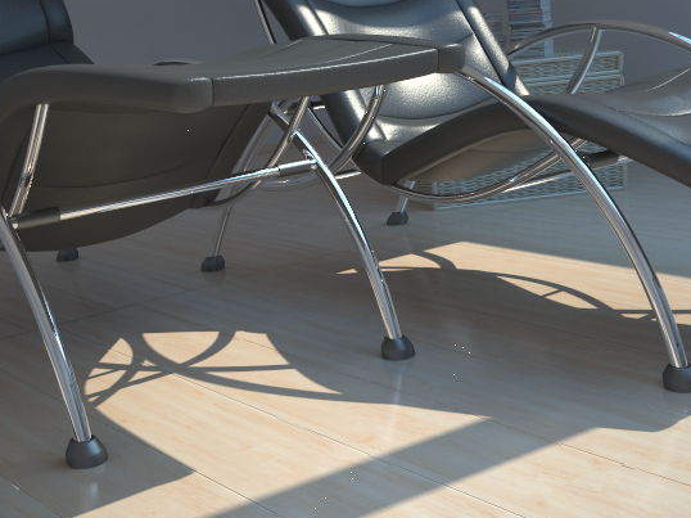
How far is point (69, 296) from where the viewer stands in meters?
3.36

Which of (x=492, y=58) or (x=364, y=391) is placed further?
(x=492, y=58)

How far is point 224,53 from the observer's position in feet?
19.5

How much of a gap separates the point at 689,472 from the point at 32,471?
115 cm

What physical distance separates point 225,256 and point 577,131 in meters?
1.65

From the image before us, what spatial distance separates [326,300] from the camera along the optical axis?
3068 mm

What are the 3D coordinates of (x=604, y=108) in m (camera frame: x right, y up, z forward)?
(0.53, 0.31, 2.33)

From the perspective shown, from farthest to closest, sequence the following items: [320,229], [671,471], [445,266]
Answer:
[320,229] → [445,266] → [671,471]

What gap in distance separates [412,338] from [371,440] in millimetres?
610

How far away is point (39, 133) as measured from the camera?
2.12 meters

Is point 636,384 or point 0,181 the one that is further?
point 0,181

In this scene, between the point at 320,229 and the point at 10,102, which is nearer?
the point at 10,102

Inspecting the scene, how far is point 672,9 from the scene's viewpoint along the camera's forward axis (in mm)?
4622

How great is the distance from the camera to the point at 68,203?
2.57m

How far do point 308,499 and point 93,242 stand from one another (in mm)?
1152

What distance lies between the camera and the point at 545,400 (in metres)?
2.20

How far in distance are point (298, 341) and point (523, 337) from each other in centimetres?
53

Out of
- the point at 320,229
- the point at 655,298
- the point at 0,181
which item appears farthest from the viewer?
the point at 320,229

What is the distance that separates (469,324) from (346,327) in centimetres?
30

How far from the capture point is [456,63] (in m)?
2.07

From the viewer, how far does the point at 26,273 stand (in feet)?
7.00

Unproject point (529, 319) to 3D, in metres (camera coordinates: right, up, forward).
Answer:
(0.44, -0.14, 2.73)

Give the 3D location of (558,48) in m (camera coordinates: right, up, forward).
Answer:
(0.88, 0.87, 4.70)
